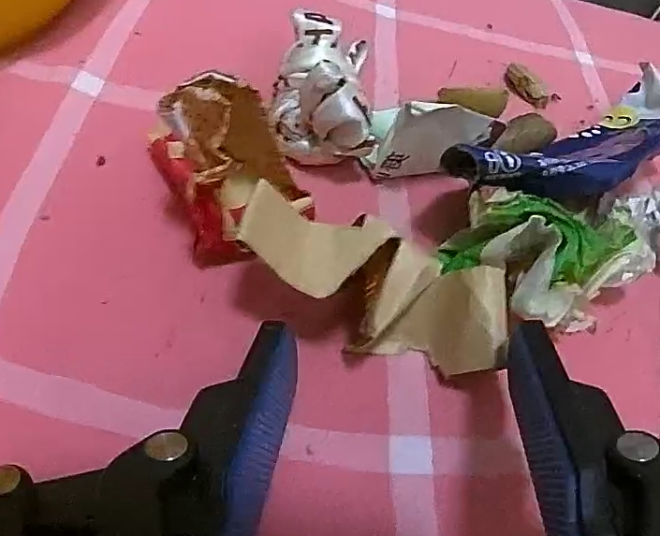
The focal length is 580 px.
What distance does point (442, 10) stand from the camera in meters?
0.260

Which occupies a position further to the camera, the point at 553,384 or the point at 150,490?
the point at 553,384

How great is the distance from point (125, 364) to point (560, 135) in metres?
0.184

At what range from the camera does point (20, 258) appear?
13.2 centimetres

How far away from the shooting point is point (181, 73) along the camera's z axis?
0.187 metres

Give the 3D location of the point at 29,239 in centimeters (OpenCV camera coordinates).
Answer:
(-7.9, -0.5, 13.6)

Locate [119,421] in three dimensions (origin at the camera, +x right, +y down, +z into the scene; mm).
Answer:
(-46, 34, 116)

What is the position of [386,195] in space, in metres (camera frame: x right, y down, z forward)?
(0.017, -0.023, 0.178)

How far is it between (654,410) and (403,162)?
106 millimetres

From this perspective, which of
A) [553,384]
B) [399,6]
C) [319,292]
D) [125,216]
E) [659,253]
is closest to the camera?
[553,384]

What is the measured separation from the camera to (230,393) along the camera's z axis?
0.332 feet

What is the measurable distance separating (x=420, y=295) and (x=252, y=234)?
1.80 inches

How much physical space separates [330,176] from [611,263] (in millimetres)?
89

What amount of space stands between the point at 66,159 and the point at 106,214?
0.94 inches

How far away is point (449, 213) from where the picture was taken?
17.8 cm

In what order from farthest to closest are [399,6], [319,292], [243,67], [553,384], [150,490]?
[399,6], [243,67], [319,292], [553,384], [150,490]

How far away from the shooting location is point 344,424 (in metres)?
0.126

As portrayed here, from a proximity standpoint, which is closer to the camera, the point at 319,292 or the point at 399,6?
the point at 319,292

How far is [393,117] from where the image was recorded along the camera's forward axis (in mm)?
177

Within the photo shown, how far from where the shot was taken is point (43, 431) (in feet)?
0.362

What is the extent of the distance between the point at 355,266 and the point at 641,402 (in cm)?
8.9

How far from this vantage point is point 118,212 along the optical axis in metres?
0.149

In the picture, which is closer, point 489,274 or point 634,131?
point 489,274
